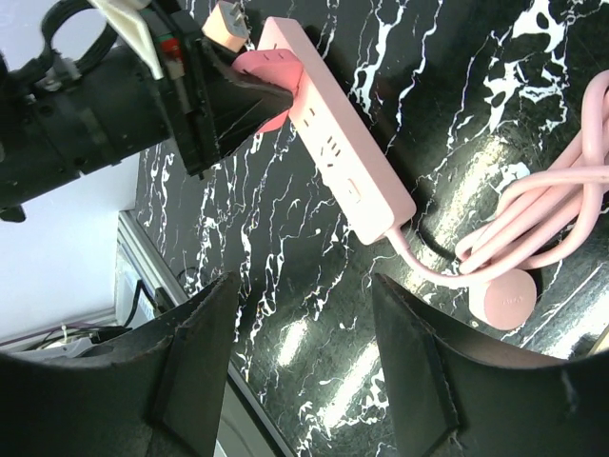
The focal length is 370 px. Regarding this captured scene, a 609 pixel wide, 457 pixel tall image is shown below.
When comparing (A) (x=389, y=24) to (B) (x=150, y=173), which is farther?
(B) (x=150, y=173)

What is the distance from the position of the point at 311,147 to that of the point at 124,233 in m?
0.59

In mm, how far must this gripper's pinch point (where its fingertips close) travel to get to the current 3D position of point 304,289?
230

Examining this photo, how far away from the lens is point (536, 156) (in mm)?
212

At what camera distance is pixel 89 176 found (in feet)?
2.21

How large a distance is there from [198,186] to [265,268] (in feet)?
0.54

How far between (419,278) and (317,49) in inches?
8.16

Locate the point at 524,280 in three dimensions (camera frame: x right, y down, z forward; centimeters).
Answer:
(12.4, 2.7, 21.1)

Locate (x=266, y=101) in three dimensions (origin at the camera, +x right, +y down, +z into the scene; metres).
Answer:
(-0.030, -0.095, 0.270)

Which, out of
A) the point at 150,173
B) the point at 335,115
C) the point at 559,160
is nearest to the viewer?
the point at 559,160

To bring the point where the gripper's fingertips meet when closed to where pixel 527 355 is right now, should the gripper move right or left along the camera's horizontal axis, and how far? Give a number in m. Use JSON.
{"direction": "right", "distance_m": 0.043}

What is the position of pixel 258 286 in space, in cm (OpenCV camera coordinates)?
(-5.8, 6.2, 43.4)

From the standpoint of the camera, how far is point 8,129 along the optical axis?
0.18 m

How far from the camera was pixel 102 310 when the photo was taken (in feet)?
2.92

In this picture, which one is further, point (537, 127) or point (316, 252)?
point (316, 252)

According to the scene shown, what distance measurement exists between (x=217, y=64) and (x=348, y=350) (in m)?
0.26

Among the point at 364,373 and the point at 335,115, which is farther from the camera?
the point at 364,373

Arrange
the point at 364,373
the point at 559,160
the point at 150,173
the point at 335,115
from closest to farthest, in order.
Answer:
1. the point at 559,160
2. the point at 335,115
3. the point at 364,373
4. the point at 150,173

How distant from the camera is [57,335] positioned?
0.81 metres

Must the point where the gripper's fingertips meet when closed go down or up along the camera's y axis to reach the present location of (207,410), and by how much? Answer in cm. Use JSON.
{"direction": "down", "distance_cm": 3.1}

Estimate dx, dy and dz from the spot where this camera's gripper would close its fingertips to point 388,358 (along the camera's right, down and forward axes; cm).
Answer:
(2.7, 2.0, -3.2)

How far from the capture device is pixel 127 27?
0.17 m

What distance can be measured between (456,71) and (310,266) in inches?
8.17

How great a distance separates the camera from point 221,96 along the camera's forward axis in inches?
9.23

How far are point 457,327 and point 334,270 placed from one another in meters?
0.25

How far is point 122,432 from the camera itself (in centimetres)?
6.0

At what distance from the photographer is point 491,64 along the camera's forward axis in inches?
8.69
